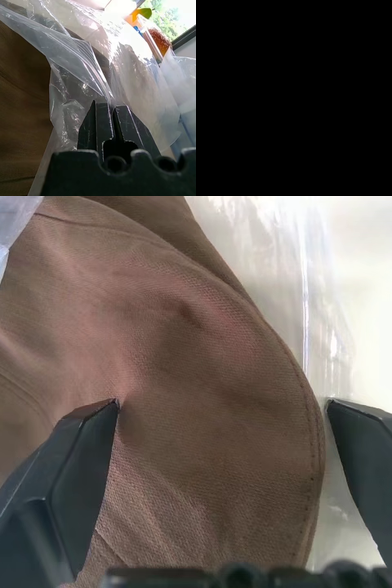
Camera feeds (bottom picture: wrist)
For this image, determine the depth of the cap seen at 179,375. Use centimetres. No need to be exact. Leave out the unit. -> 10
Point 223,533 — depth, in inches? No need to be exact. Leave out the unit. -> 3
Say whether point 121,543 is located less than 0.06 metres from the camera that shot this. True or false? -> False.
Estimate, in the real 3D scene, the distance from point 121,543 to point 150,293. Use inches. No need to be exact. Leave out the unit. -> 3
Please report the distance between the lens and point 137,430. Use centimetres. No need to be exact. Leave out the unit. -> 10
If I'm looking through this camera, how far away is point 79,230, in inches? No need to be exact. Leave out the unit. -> 4
